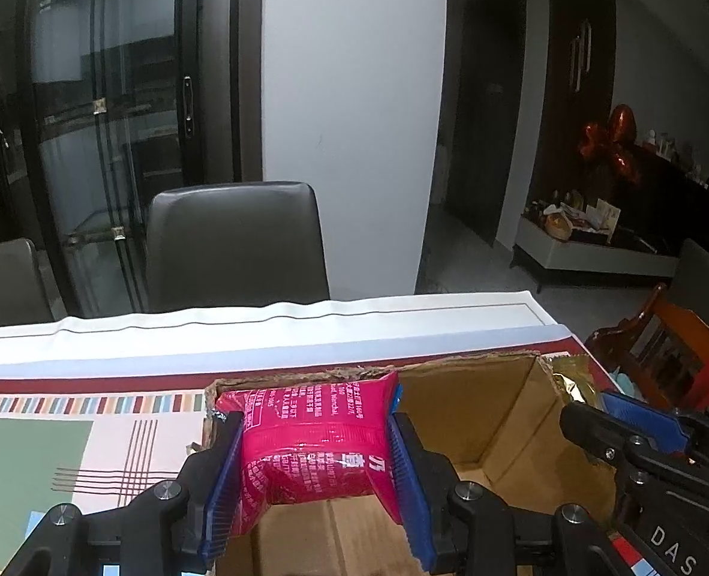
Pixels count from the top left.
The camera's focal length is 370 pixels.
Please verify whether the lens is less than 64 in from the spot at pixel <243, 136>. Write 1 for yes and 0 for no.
1
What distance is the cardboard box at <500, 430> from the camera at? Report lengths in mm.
~288 mm.
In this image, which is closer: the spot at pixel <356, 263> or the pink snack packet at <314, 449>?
The pink snack packet at <314, 449>.
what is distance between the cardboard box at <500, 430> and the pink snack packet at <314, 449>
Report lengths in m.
~0.256 m.
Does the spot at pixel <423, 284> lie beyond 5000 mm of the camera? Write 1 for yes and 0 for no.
0
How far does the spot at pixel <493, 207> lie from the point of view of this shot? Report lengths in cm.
~271.4 cm.
